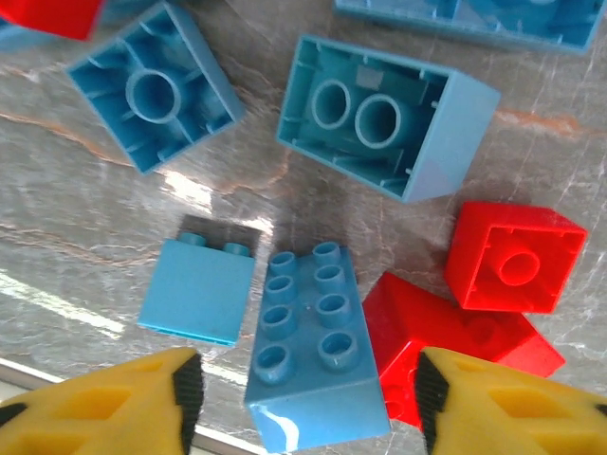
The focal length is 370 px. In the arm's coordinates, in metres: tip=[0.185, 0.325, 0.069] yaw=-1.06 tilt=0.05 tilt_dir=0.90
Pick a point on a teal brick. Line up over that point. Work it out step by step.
Teal brick: at (318, 341)
Going straight down, the gripper lands at: (308, 363)
Error right in the picture ≈ 0.002 m
Error up in the picture ≈ 0.004 m
Picture right, in the arm's axes = (cos(yaw), sin(yaw)) = (cos(-1.06), sin(-1.06)) = (0.489, -0.872)
Picture up, in the arm's axes = (-sin(yaw), cos(yaw)) = (0.872, 0.489)
Move = error right × picture right + error up × picture up = 0.002 × (0.489, -0.872) + 0.004 × (0.872, 0.489) = (0.004, 0.000) m
Target = tip + move = (0.185, 0.325) + (0.004, 0.000) = (0.189, 0.325) m
Length of the move = √(0.004² + 0.000²) = 0.004 m
Lined up to begin with (within 0.02 m)? 0.004 < 0.02, so yes
